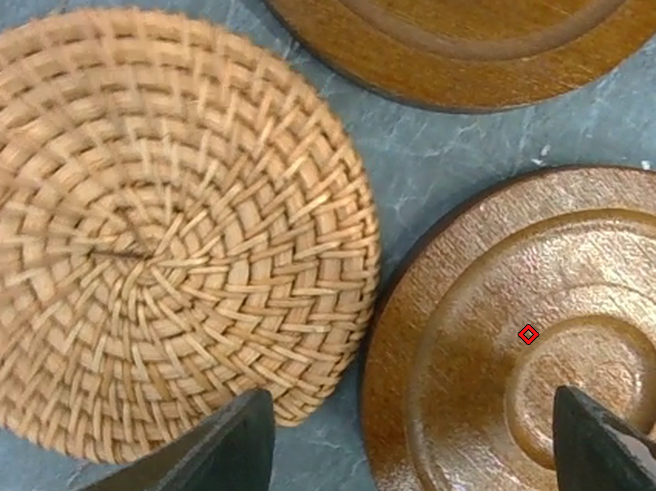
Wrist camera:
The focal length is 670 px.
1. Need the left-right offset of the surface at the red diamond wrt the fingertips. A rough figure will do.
0.03 m right
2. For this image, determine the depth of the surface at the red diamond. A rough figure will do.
approx. 0.16 m
